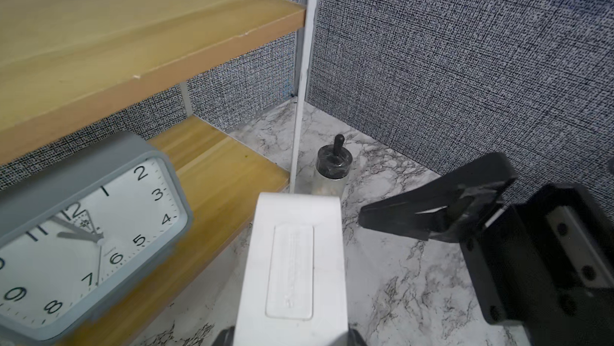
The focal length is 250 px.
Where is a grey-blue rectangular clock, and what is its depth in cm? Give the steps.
Position in the image: (32, 261)
Edges: (19, 183), (87, 318)
Apparent span = √((87 - 19)² + (318 - 183)²) = 151 px
Real span ≈ 10.8 cm
Depth = focal length × real span / apparent span = 250 × 10.8 / 151 = 17.9 cm
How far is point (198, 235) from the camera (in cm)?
25.6
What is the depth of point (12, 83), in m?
0.102
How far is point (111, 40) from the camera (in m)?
0.133
